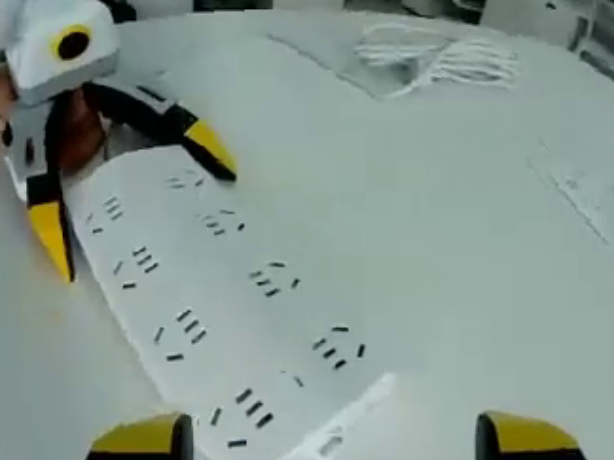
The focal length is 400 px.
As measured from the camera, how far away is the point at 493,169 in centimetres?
32.9

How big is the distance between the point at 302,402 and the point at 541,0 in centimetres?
286.2

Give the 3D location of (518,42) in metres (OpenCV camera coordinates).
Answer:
(0.434, -0.403, 0.692)

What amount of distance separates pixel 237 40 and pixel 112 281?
0.390 meters

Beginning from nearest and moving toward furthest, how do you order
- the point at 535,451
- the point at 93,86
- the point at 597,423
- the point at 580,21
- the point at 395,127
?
the point at 535,451 < the point at 597,423 < the point at 93,86 < the point at 395,127 < the point at 580,21

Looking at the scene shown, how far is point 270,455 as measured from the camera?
133 mm

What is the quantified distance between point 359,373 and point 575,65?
0.891m

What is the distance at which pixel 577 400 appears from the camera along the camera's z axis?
183mm

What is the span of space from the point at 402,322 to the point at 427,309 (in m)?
0.019

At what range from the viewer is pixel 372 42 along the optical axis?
16.87 inches

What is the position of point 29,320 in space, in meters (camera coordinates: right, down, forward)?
(-0.158, 0.048, 0.183)

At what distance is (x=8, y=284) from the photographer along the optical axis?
0.641 feet

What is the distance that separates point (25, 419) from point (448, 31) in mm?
765

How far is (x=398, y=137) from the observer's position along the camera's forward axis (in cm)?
34.2

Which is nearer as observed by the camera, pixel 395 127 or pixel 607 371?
pixel 607 371

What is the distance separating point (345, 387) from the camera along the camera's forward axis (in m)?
0.151

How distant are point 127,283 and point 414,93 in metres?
0.354

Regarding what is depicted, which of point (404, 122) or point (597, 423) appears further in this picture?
point (404, 122)

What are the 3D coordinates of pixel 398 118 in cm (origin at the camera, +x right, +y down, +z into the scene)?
(8.6, -10.8, 36.6)

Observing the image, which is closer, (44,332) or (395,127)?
(44,332)

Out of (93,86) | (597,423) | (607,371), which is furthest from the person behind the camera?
(93,86)

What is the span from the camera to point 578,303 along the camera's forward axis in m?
0.234

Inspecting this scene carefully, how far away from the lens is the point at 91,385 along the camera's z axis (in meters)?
0.166
